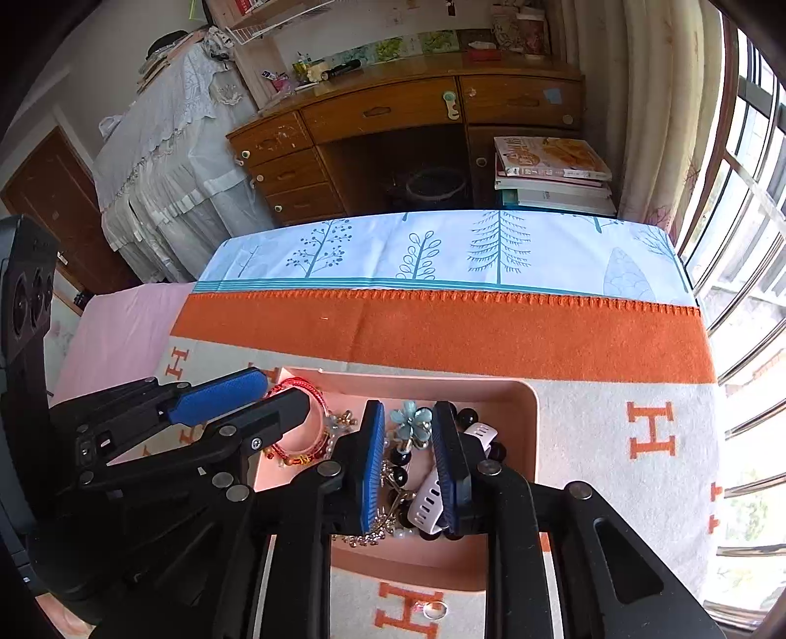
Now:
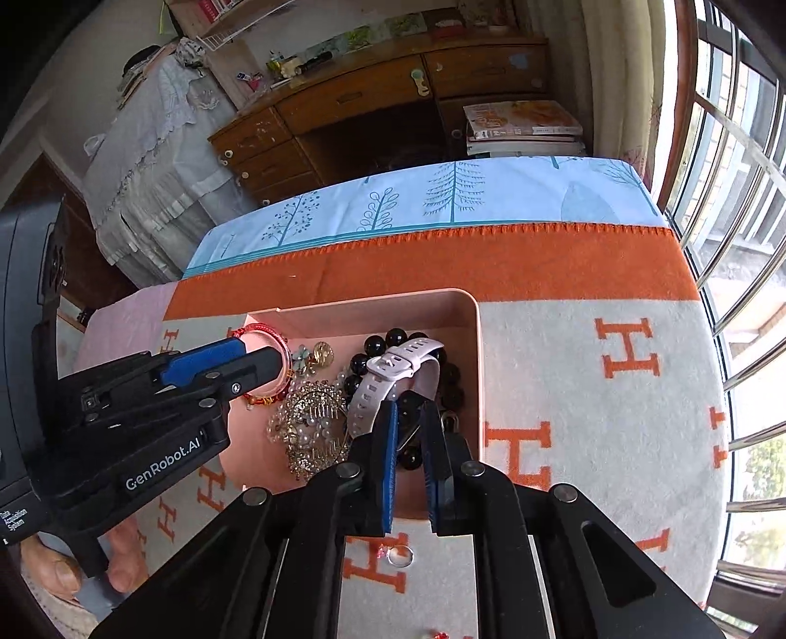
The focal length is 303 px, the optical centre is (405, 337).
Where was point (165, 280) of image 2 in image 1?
[169, 276]
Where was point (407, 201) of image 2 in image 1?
[449, 251]
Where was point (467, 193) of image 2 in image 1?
[513, 251]
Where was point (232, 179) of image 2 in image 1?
[246, 180]
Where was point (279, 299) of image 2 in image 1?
[309, 342]
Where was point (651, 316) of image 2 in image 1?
[675, 400]
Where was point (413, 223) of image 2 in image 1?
[458, 279]
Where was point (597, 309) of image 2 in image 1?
[630, 393]
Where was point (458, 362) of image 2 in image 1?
[504, 441]
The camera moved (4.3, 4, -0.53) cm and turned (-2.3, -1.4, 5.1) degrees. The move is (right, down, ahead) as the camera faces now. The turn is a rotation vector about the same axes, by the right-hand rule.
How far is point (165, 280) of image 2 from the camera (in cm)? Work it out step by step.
Same point in image 1: (169, 276)
Lens distortion: too large to triangulate
Depth ≈ 141.2 cm
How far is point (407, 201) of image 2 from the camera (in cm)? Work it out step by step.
Same point in image 1: (449, 251)
Lens distortion: too large to triangulate
Depth ≈ 29.8 cm
